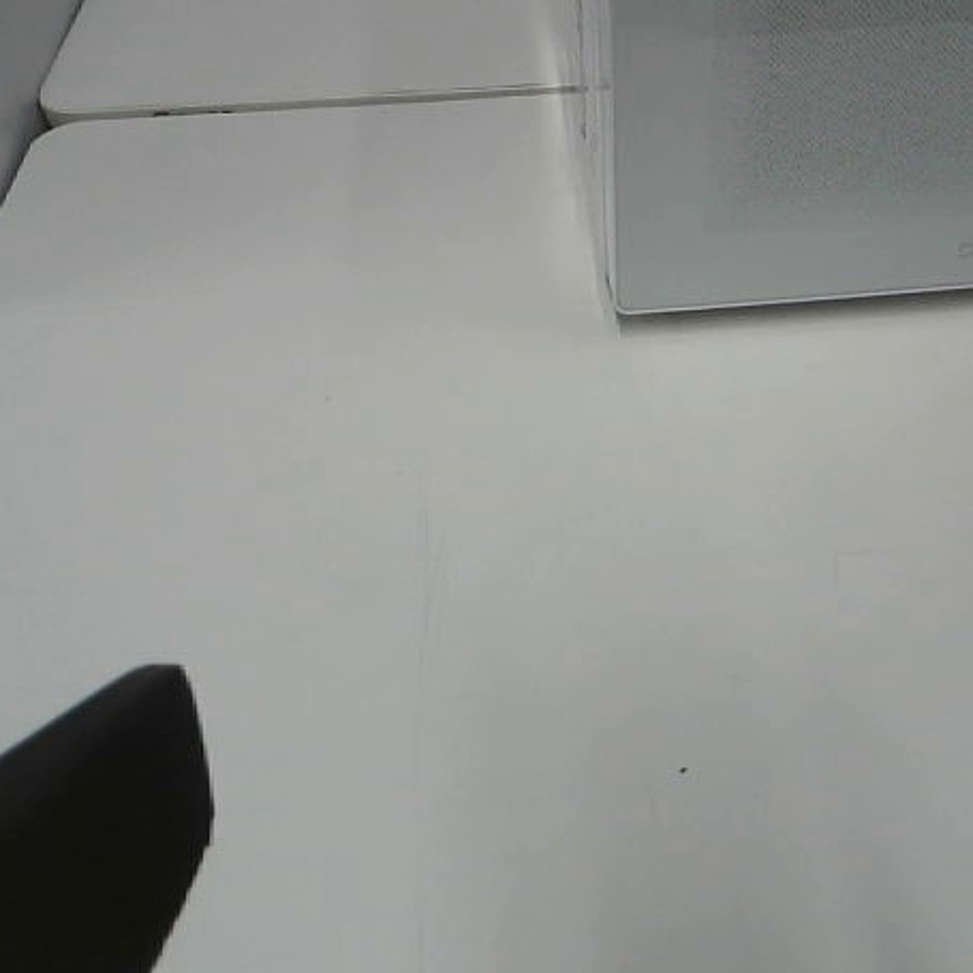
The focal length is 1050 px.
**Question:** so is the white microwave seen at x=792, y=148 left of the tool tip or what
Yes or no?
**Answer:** no

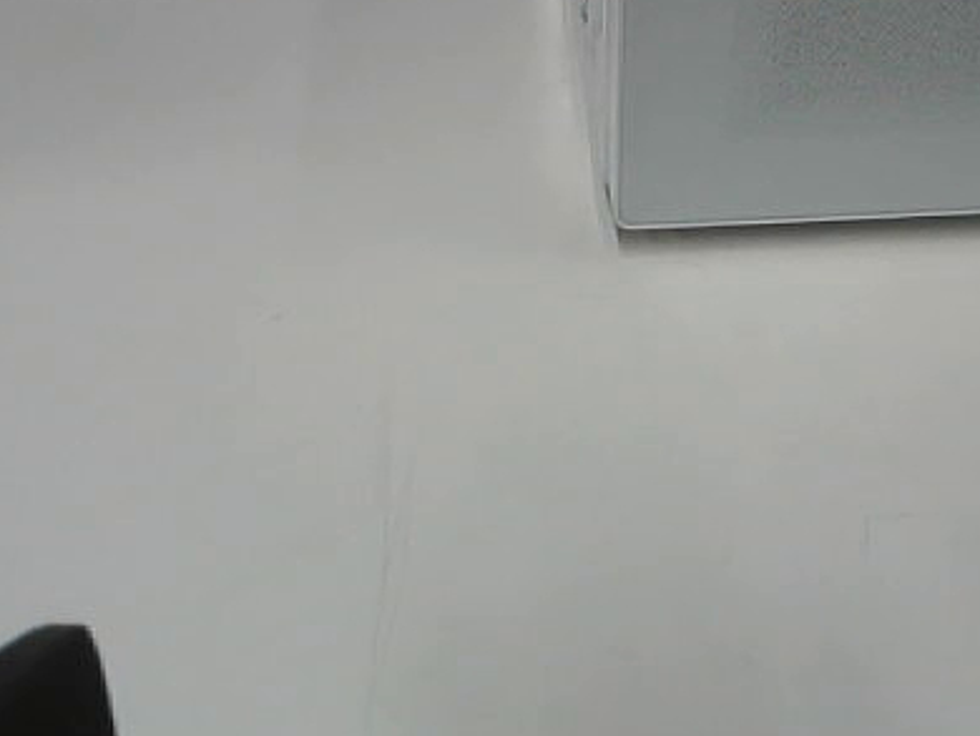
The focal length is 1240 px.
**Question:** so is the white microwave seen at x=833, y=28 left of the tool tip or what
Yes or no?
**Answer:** no

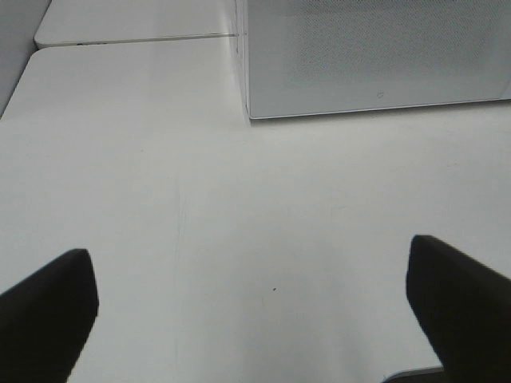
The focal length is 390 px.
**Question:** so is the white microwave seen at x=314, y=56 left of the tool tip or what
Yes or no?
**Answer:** no

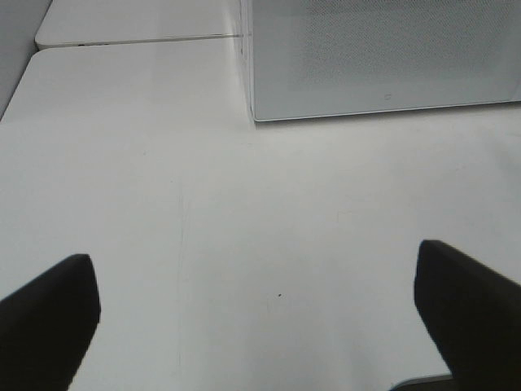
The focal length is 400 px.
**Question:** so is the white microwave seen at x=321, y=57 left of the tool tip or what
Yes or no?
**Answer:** no

